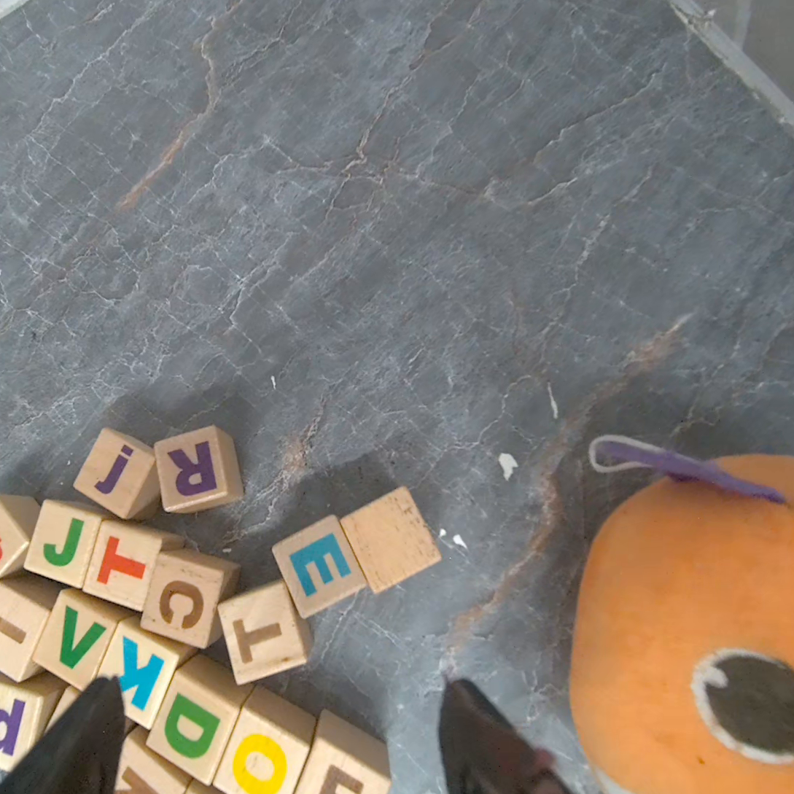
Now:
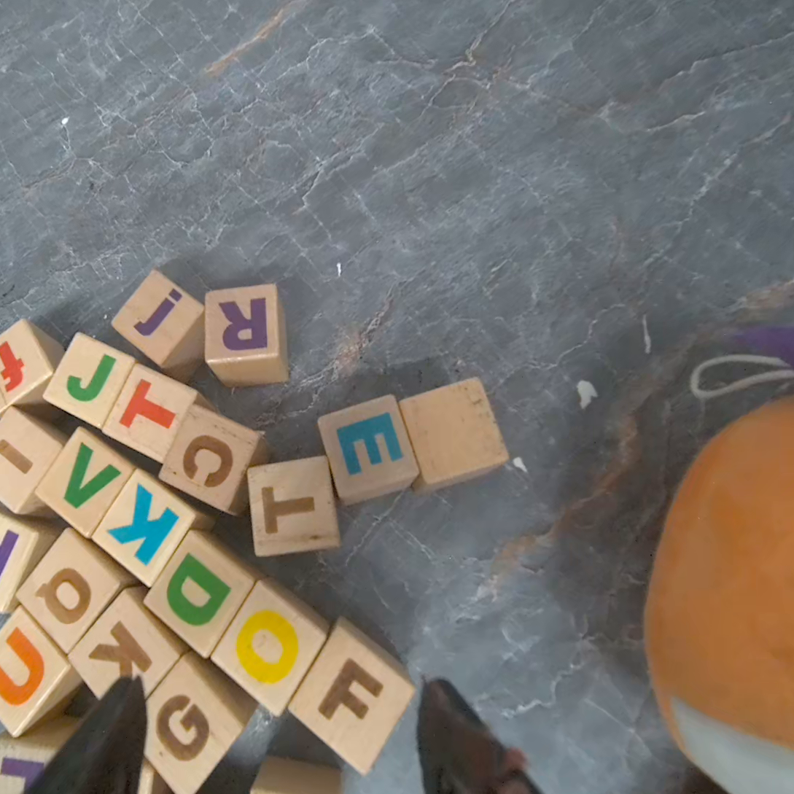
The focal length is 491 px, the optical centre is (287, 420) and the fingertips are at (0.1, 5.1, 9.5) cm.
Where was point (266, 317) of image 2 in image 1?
[211, 460]
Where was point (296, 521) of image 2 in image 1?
[267, 647]
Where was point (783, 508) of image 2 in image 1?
[650, 613]
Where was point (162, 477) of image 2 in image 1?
[143, 626]
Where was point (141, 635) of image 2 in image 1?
[148, 775]
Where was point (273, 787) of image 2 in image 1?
out of view
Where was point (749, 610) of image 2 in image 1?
[636, 703]
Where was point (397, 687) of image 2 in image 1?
[375, 784]
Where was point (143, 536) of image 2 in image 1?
[135, 684]
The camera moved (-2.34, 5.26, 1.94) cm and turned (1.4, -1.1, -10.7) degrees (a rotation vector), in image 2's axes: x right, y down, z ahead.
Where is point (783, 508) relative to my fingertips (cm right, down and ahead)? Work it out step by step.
Match in image 1: (650, 613)
Lens distortion: small
Without the rotation = (650, 613) rotated by (-1.4, 1.1, 10.7) degrees = (624, 697)
Parallax in y = 697 - 508 = 189 px
Pixels from centre = 697 - 420 = 277 px
Depth = (focal length * move down - pixels from centre * move ahead) / parallax = (491 * 5.26 - 277 * 1.94) / 189 = (2582.66 - 537.38) / 189 = 2045.28 / 189 = 10.8 cm
Right of the camera: about 11.0 cm
Down from the camera: about 1.8 cm
From the fingertips = (right, down, depth) - fingertips = (11.0, 1.8, 10.8) - (0.1, 5.1, 9.5) = (10.9, -3.3, 1.3) cm
Between the fingers? no
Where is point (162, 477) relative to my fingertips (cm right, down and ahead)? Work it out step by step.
Match in image 1: (143, 626)
Lens distortion: small, but non-square pixels can throw off triangulation
Depth by eye: about 18.3 cm
Right of the camera = (x - centre x) * depth / focal length = (162 - 287) * 18.3 / 491 = -4.7 cm
Down from the camera = (y - centre y) * depth / focal length = (477 - 420) * 18.3 / 491 = 2.1 cm
From the fingertips = (right, down, depth) - fingertips = (-4.7, 2.1, 18.3) - (0.1, 5.1, 9.5) = (-4.8, -3.0, 8.8) cm
Between the fingers? no
